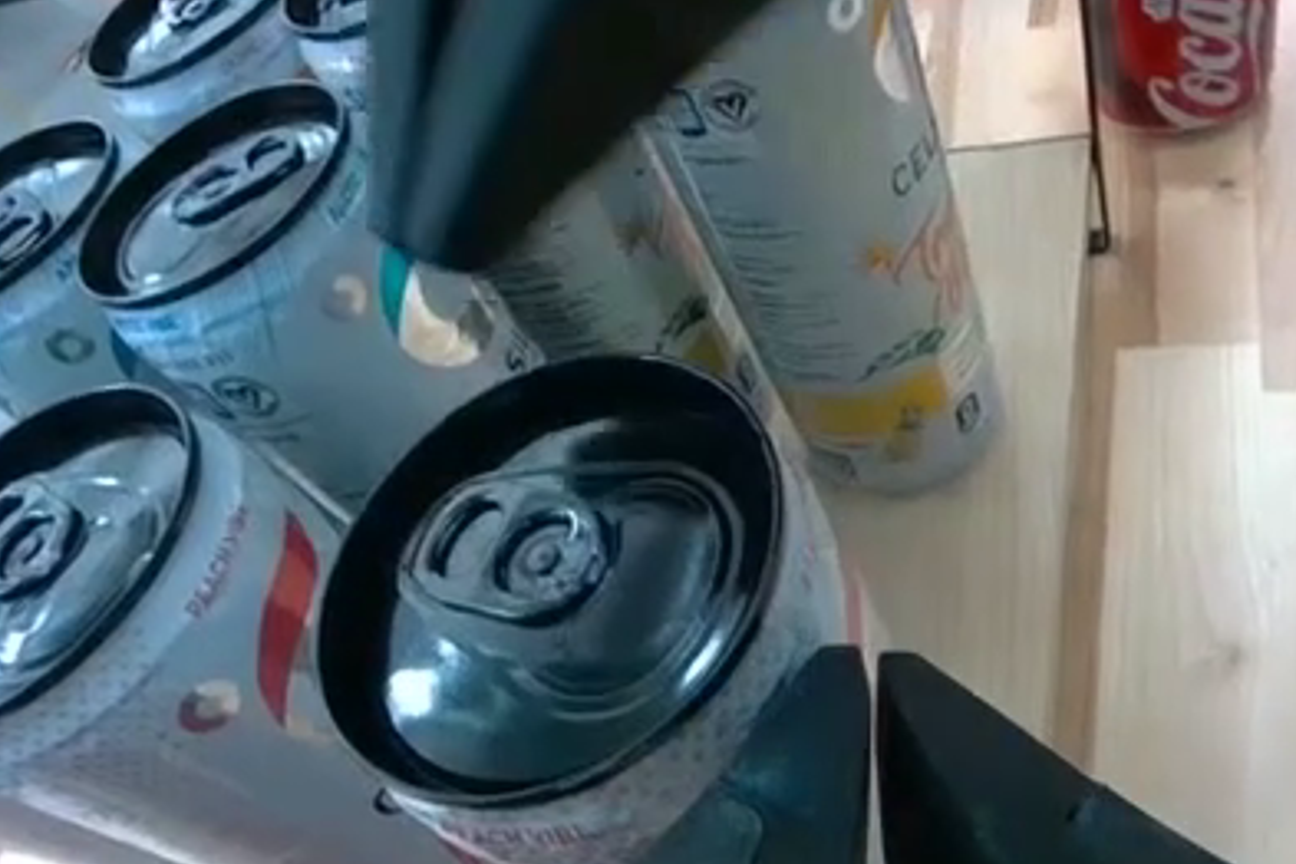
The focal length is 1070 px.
How much is the width of the black lid at (552, 582), in cm? Number only. 5.4
Can you tell how far the tall silver can at (77, 648) is from the camera, in cm? Number only. 12.8
I'd like to know the distance between the black lid at (552, 582) and the tall silver can at (77, 648). In cm, please. Number only. 6.3
How far away does the black lid at (552, 582) sit from the point where this was shot, in cm? Number only. 11.3
